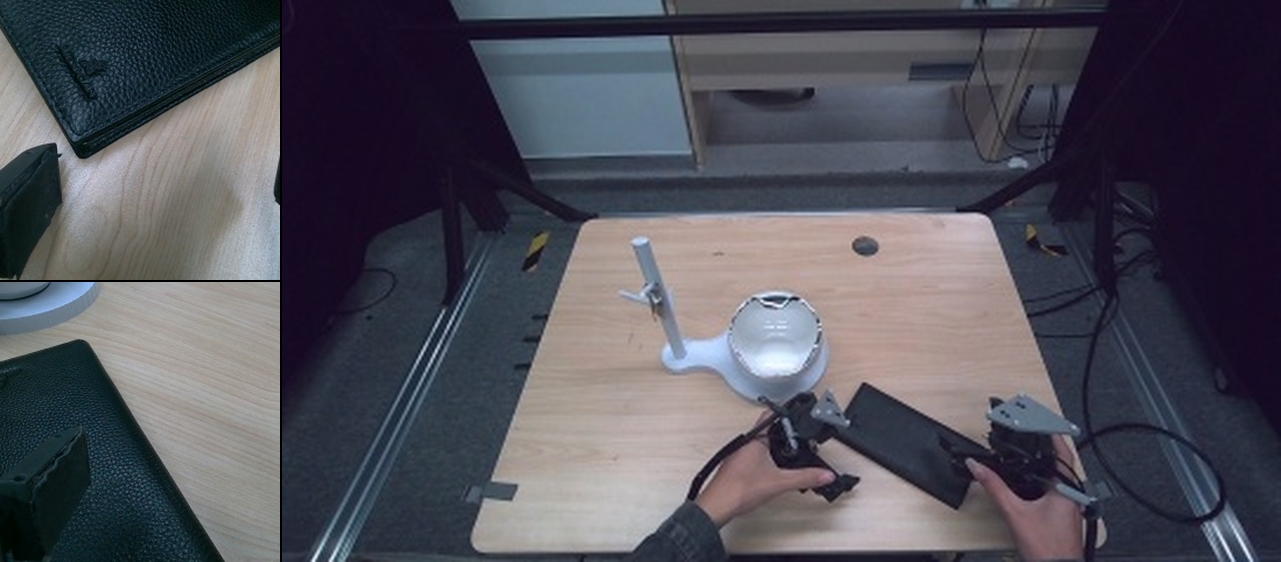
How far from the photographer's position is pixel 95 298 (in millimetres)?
277

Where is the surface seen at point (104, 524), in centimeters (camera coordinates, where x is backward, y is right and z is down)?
(-12.2, -1.6, 4.8)

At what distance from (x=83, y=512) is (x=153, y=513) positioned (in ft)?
0.111

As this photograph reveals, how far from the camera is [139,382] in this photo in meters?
0.202

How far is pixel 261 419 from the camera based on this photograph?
17.5 centimetres

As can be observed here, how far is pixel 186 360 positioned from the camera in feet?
0.708

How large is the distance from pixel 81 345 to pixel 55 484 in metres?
0.155

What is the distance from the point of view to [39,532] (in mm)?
63

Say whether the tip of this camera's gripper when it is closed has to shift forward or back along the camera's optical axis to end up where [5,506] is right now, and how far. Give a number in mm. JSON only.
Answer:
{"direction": "back", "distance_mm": 49}

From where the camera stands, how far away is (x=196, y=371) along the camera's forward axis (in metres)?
0.208

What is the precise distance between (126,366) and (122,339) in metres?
0.037

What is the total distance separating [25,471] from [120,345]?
0.184 metres

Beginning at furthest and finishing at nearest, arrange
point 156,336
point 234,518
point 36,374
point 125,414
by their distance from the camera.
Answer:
point 156,336, point 36,374, point 125,414, point 234,518

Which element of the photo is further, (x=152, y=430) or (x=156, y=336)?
(x=156, y=336)

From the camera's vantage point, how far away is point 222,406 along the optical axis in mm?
184

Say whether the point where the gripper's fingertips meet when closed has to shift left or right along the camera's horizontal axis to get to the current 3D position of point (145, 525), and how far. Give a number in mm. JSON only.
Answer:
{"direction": "left", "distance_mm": 20}

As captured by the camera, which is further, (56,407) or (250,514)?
(56,407)

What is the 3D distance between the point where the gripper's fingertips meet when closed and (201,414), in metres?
0.075

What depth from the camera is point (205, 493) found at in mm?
145

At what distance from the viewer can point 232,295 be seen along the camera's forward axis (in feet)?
0.932

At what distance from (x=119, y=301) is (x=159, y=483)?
0.220 m

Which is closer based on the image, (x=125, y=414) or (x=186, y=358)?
(x=125, y=414)

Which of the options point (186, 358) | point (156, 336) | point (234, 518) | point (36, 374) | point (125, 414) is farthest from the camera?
point (156, 336)

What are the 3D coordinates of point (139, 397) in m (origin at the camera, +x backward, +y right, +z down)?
(-0.193, 0.000, -0.019)

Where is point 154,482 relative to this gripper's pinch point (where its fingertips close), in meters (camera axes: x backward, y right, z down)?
(-0.022, -0.015, 0.025)

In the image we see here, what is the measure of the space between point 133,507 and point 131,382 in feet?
0.347

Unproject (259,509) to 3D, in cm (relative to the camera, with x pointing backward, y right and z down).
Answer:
(-13.8, 6.8, 5.1)
